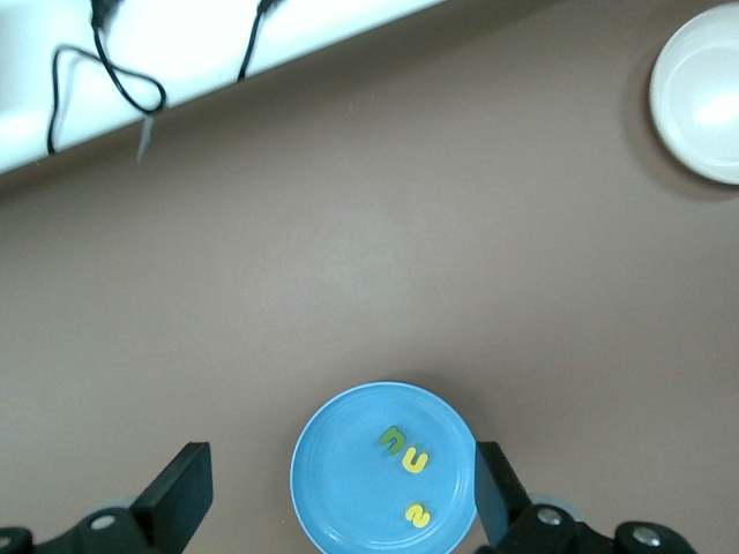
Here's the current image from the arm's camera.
- remaining stroke from fingertips to the blue plate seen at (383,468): 29.9 cm.
- the blue plate L-R distance from jaws: Right: 2.1 cm.
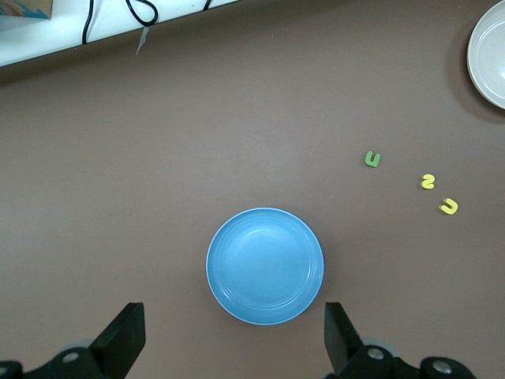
- remaining stroke from fingertips to the blue plate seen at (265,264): 36.1 cm.
- the blue plate L-R distance from jaws: Right: 2.8 cm.
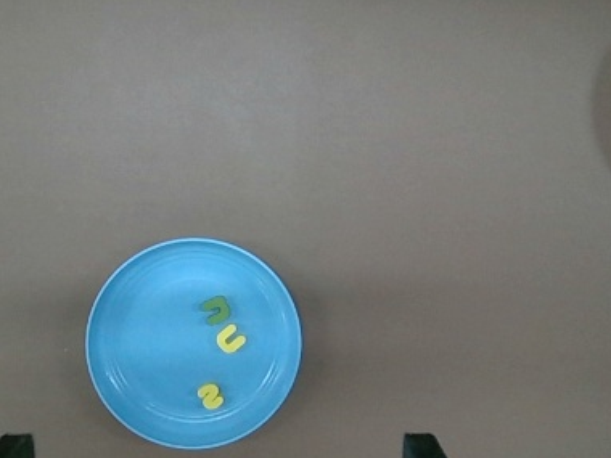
- remaining stroke from fingertips to the blue plate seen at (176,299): 42.1 cm.
- the blue plate L-R distance from jaws: Left: 7.0 cm.
